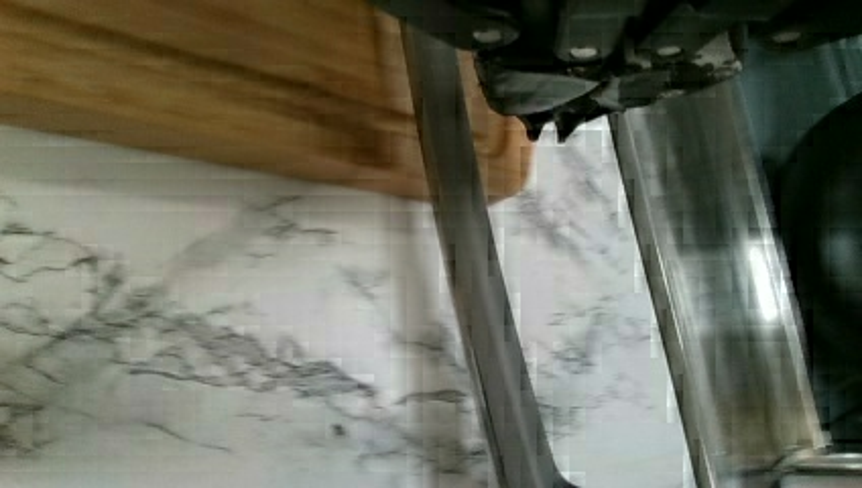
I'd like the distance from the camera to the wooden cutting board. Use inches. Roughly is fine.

8 in

